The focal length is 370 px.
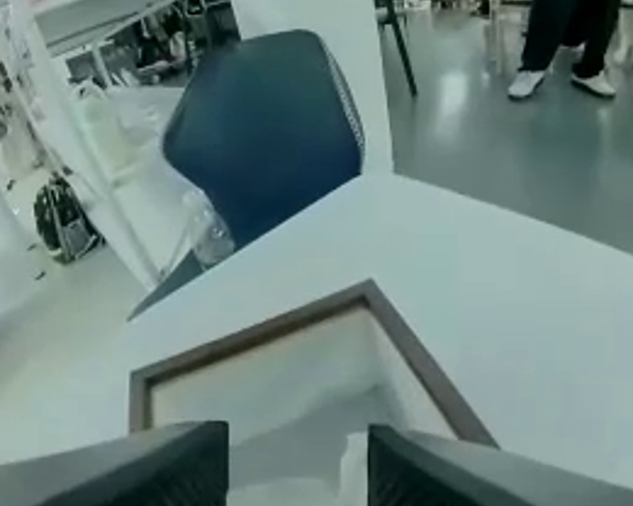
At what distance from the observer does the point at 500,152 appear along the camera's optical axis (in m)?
1.285

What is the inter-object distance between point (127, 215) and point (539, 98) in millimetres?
1883

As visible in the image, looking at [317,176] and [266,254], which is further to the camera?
[317,176]

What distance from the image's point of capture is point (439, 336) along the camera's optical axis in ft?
0.779

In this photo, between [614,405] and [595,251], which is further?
[595,251]

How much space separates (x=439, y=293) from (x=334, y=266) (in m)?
0.090

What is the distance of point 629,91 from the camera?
1.536 meters

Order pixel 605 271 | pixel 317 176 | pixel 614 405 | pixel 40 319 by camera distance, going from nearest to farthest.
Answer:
pixel 614 405 < pixel 605 271 < pixel 317 176 < pixel 40 319

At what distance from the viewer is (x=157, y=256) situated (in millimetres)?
887

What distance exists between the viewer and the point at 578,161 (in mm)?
1143

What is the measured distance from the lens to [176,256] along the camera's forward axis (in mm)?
876

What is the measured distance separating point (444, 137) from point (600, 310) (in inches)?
53.62

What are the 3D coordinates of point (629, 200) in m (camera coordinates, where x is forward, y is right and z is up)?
(0.944, 0.973, 0.158)

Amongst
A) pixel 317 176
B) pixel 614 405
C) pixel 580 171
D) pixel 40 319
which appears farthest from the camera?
pixel 40 319

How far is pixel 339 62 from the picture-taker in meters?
0.793

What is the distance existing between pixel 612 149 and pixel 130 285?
2016 mm

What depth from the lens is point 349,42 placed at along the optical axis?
2.541 feet

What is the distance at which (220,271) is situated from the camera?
333mm

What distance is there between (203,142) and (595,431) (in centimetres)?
74.3

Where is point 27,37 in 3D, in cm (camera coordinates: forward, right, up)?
(52.3, -54.5, 40.8)

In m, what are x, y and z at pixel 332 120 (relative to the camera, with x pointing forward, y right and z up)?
(0.624, 0.029, 0.234)

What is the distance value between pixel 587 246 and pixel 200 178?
692 mm

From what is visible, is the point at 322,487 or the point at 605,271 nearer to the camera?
the point at 322,487
